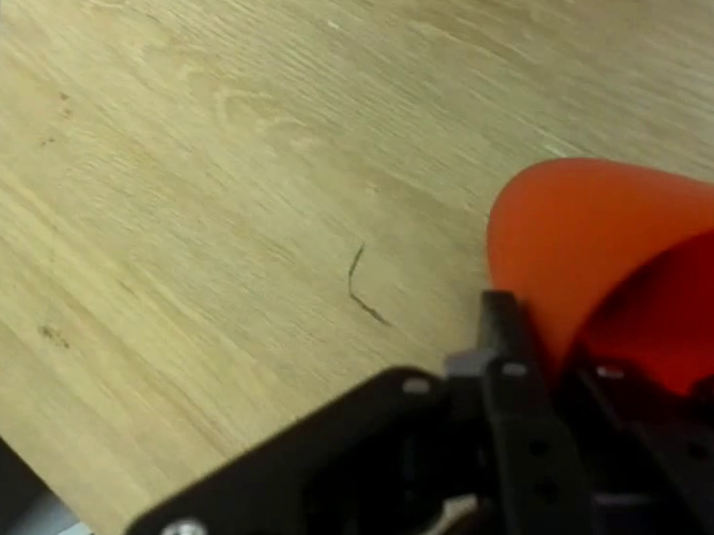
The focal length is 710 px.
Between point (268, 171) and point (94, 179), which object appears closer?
point (268, 171)

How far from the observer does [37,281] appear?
1.520 ft

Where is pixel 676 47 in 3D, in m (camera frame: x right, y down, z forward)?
(0.111, -0.077, 0.244)

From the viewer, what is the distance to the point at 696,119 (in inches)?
9.65

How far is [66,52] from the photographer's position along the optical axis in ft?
1.343

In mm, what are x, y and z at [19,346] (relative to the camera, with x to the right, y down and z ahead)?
(-228, 54, 488)

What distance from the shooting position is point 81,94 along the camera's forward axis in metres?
0.409

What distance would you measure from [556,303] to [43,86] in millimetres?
375

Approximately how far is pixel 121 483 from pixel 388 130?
0.295 metres

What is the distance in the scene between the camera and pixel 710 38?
0.238 m

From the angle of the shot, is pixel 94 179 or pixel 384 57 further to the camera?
pixel 94 179

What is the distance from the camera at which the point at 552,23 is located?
0.265 m

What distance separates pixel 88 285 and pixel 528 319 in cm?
34.5

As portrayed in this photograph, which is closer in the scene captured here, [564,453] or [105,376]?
[564,453]

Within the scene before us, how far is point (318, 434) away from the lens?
0.107 m

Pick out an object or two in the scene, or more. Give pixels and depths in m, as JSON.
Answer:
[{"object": "orange cup", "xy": [708, 303], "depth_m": 0.192}]

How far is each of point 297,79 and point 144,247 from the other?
14.1 centimetres

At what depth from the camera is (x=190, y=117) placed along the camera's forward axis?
36.8 cm
